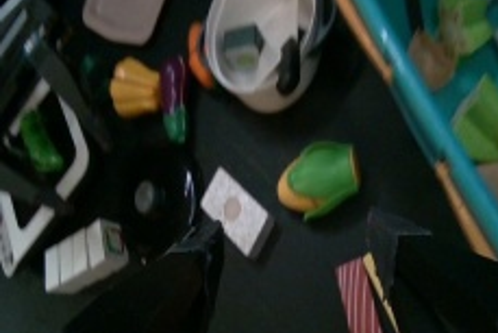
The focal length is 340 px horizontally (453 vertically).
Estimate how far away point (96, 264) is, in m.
0.42
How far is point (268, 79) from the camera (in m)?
0.35
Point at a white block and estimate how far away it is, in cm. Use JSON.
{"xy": [246, 223], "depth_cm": 36.3}
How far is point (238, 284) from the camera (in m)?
0.37
